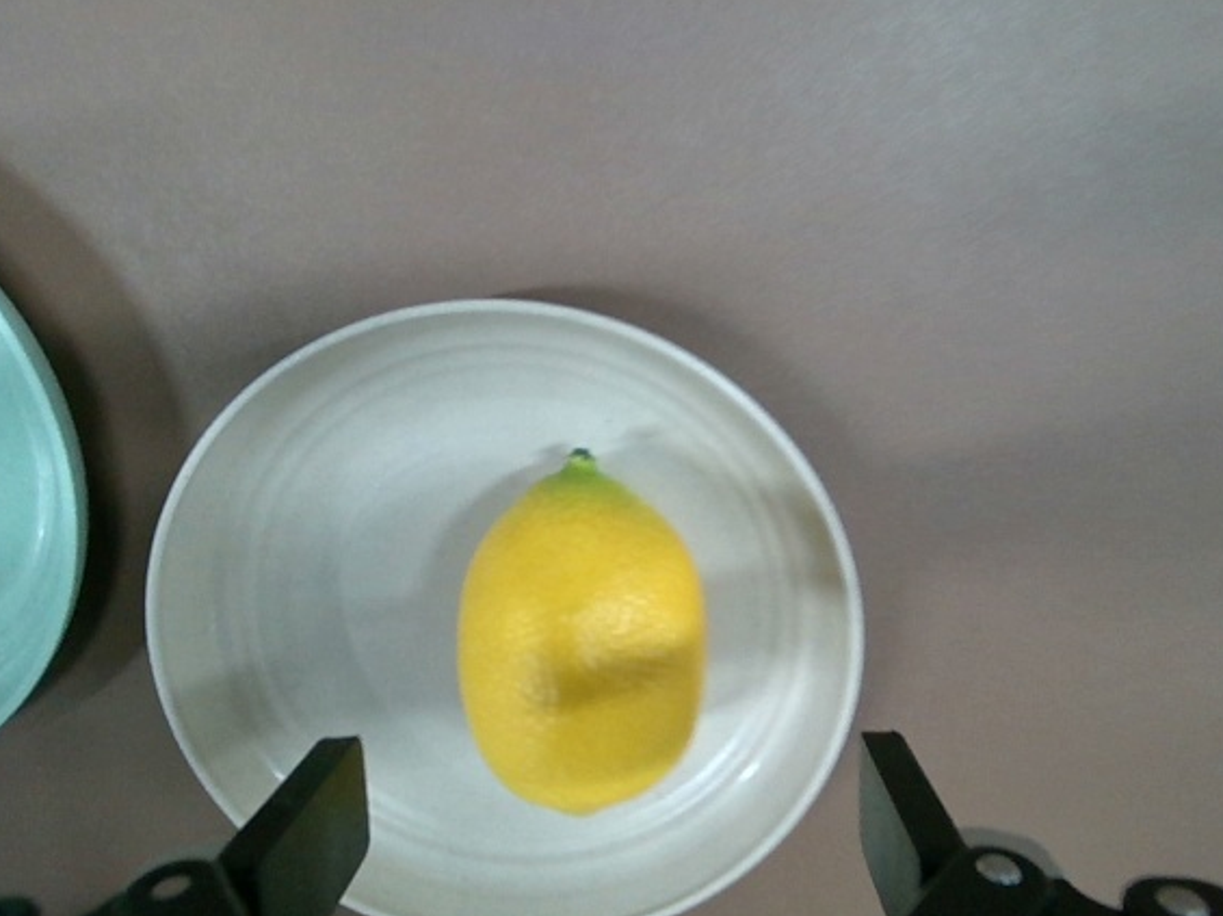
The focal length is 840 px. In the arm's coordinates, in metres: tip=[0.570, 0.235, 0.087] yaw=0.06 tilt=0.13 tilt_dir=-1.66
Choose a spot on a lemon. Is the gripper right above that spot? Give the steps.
Lemon: at (583, 637)
Going straight down, the gripper lands at: (623, 667)
Error right in the picture ≈ -0.010 m
Error up in the picture ≈ 0.008 m
Picture right, in the arm's axes = (cos(yaw), sin(yaw)) = (cos(0.06), sin(0.06)) = (0.998, 0.060)
Picture up, in the arm's axes = (-sin(yaw), cos(yaw)) = (-0.060, 0.998)
Move = error right × picture right + error up × picture up = -0.010 × (0.998, 0.060) + 0.008 × (-0.060, 0.998) = (-0.010, 0.007) m
Goal = tip + move = (0.570, 0.235) + (-0.010, 0.007) = (0.560, 0.242) m
Length of the move = √((-0.010)² + 0.007²) = 0.012 m
Lined up (within 0.02 m)? 0.012 < 0.02, so yes
